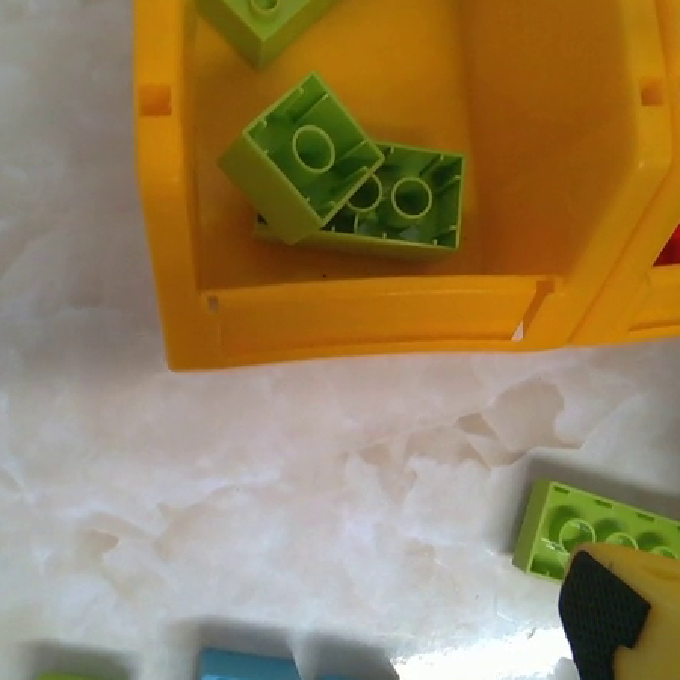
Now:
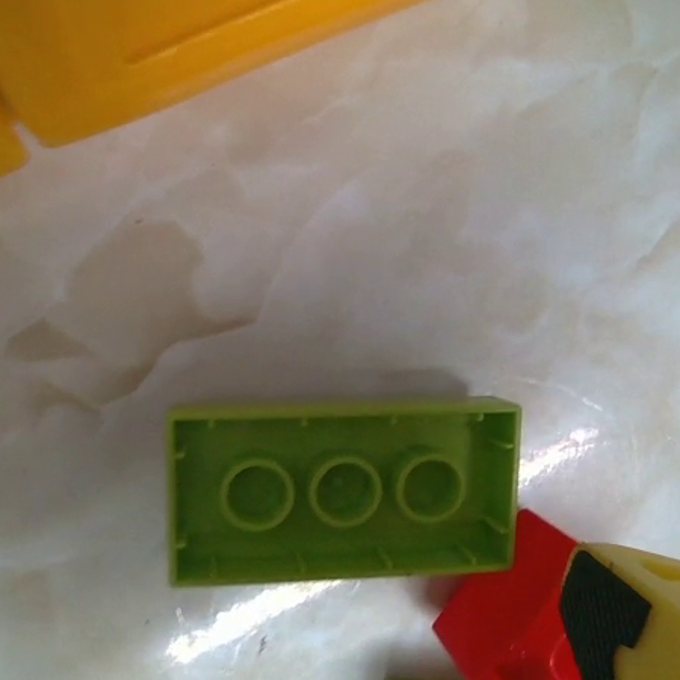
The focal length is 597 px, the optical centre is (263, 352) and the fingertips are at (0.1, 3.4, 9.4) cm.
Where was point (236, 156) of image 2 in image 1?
[592, 362]
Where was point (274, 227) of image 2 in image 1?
[601, 403]
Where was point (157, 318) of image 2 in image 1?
[533, 430]
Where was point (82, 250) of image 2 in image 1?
[508, 384]
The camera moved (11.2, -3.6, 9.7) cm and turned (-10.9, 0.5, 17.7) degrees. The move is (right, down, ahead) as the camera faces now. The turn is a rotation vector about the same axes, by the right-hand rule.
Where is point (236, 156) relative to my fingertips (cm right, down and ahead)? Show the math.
In image 1: (592, 362)
Lens distortion: small
With the camera's turn undone = (592, 362) rotated by (10.9, -0.5, -17.7) degrees = (565, 146)
Parallax in x = 565 − 236 = 329 px
Pixels from centre = 565 − 263 = 302 px
Depth = (focal length × move right − pixels from centre × move ahead) / parallax = (597 × 11.2 − 302 × 9.7) / 329 = (6686.4 − 2929.4) / 329 = 3757 / 329 = 11.4 cm
Right of the camera = (x − centre x) × depth / focal length = (236 − 263) × 11.4 / 597 = -0.5 cm
Down from the camera = (y − centre y) × depth / focal length = (156 − 352) × 11.4 / 597 = -3.7 cm
From the fingertips = (right, down, depth) − fingertips = (-0.5, -3.7, 11.4) − (0.1, 3.4, 9.4) = (-0.6, -7.1, 2.0) cm
Would closing now pinch that exact spot? no
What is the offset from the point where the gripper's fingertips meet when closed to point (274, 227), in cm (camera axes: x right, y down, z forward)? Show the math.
In image 1: (601, 403)
Lens distortion: small
With the camera's turn undone = (601, 403) rotated by (10.9, -0.5, -17.7) degrees = (582, 185)
Parallax in x = 582 − 274 = 308 px
Pixels from centre = 582 − 263 = 319 px
Depth = (focal length × move right − pixels from centre × move ahead) / parallax = (597 × 11.2 − 319 × 9.7) / 308 = (6686.4 − 3094.3) / 308 = 3592.1 / 308 = 11.7 cm
Right of the camera = (x − centre x) × depth / focal length = (274 − 263) × 11.7 / 597 = 0.2 cm
Down from the camera = (y − centre y) × depth / focal length = (227 − 352) × 11.7 / 597 = -2.4 cm
From the fingertips = (right, down, depth) − fingertips = (0.2, -2.4, 11.7) − (0.1, 3.4, 9.4) = (0.1, -5.8, 2.3) cm
Would closing now pinch that exact spot? no
